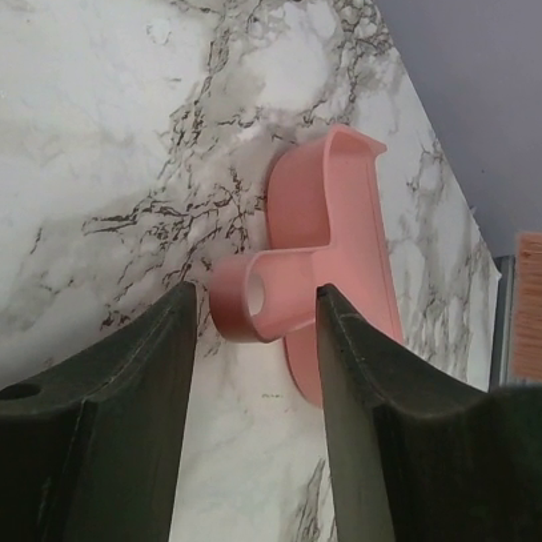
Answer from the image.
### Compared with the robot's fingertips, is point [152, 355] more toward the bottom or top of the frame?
bottom

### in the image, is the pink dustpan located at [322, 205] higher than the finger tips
yes

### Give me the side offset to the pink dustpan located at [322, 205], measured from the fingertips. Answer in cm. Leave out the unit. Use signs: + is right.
+2.4

